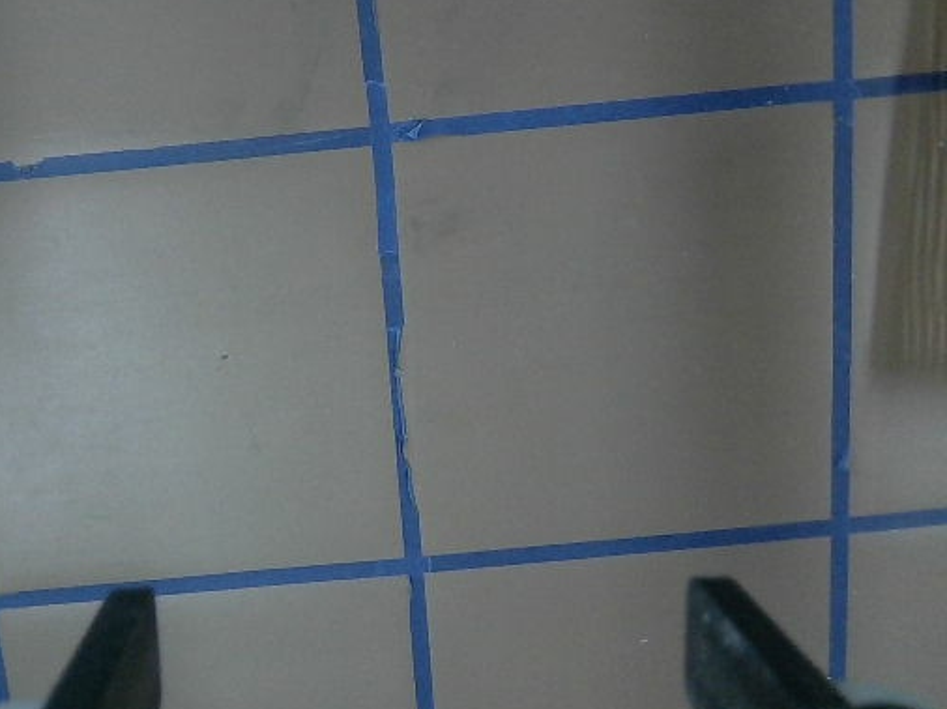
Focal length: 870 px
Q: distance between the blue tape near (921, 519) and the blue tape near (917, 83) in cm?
24.1 centimeters
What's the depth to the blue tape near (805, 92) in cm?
44.1 centimeters
